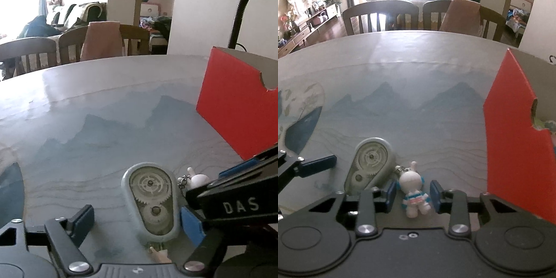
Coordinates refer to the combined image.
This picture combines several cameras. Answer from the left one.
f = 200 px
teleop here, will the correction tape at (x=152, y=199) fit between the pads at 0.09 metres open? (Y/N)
Y

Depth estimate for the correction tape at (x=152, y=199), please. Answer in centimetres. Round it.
Approximately 16 centimetres

